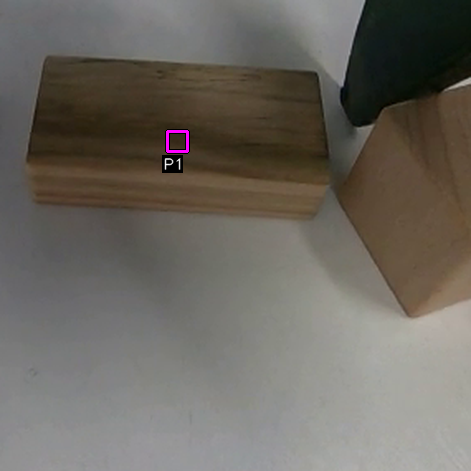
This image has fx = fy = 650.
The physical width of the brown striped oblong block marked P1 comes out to 3.2 cm.
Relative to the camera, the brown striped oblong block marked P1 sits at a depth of 12.9 cm.
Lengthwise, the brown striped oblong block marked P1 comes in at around 5.9 cm.
